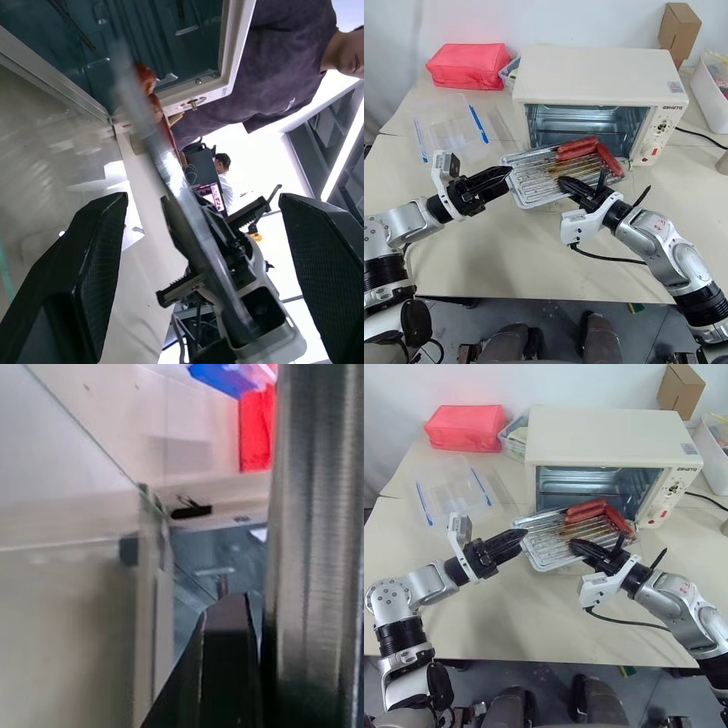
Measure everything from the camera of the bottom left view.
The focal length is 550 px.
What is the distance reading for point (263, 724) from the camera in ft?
0.21

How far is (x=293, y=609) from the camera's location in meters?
0.06

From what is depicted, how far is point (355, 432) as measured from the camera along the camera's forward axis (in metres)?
0.06

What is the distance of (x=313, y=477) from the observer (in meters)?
0.06

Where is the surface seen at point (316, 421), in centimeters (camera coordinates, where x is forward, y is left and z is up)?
(5.9, -1.5, 1.4)

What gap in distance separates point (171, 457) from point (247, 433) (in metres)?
0.19

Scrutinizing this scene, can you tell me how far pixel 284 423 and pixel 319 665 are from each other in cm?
2.8

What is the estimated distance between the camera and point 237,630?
0.08m

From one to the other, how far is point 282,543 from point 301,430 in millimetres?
13

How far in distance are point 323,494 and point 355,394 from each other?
0.038ft

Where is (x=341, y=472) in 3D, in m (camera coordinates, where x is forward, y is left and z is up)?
(0.059, -0.017, 0.008)

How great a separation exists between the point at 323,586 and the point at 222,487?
0.22 meters

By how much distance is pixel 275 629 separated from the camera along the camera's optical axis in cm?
6.2

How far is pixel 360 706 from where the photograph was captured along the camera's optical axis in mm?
65

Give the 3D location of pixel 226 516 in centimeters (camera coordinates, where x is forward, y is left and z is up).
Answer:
(28.5, -2.4, 1.5)

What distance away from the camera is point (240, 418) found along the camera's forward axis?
2.027 ft

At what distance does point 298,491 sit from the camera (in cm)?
6.0
